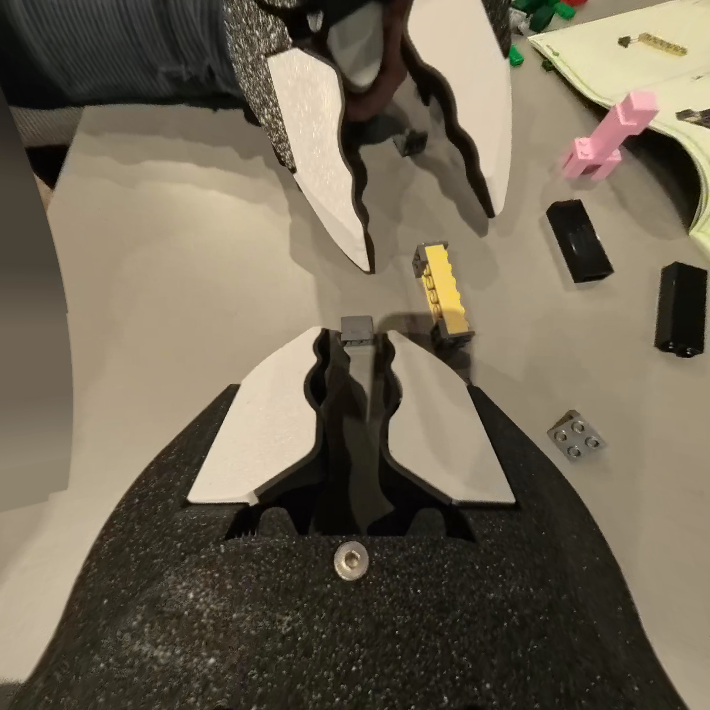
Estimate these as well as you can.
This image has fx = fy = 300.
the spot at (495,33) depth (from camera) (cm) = 11.2
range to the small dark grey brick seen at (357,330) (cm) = 14.9
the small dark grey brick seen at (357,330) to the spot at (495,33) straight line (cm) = 12.6
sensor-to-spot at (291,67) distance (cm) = 11.9
